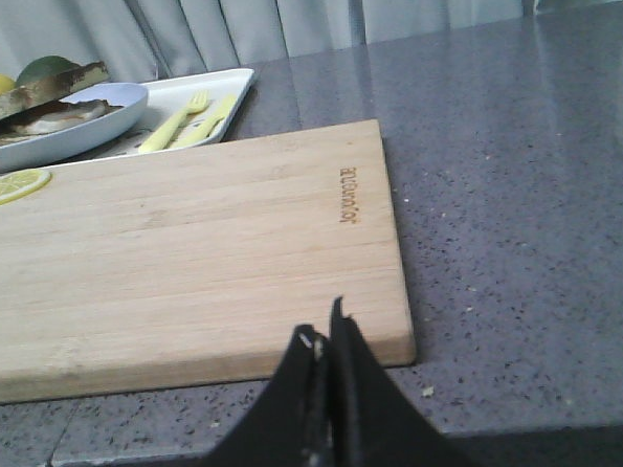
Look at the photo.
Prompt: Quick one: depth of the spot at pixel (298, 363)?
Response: 9.3 cm

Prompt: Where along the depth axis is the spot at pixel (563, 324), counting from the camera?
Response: 20.7 cm

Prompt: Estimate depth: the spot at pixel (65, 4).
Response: 71.5 cm

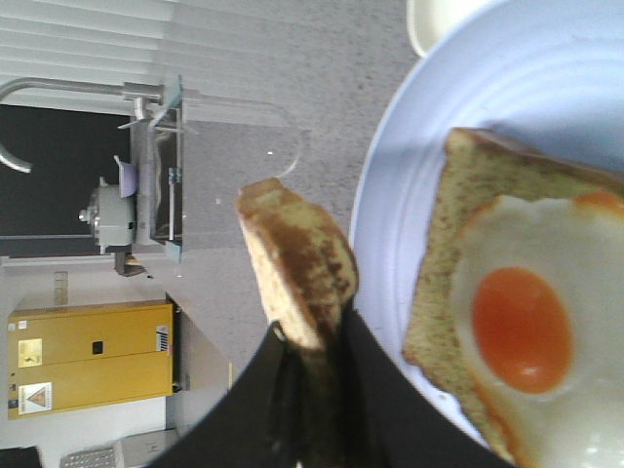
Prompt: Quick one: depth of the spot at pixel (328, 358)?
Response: 9.6 cm

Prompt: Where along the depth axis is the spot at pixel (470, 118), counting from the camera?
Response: 21.4 cm

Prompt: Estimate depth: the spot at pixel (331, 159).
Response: 35.2 cm

